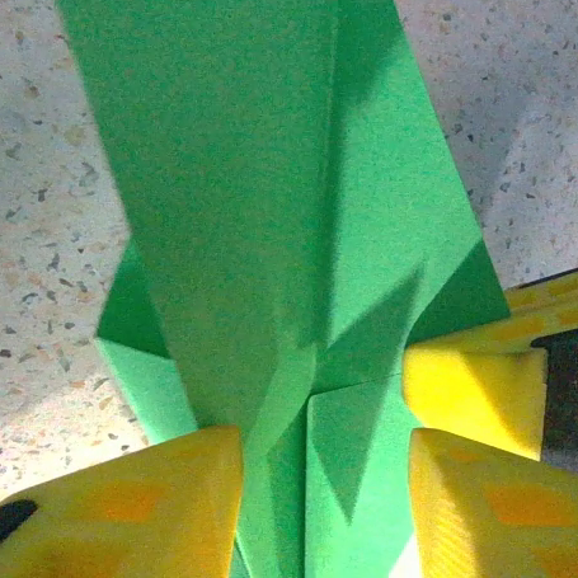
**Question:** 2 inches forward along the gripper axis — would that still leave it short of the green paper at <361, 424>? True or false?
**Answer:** False.

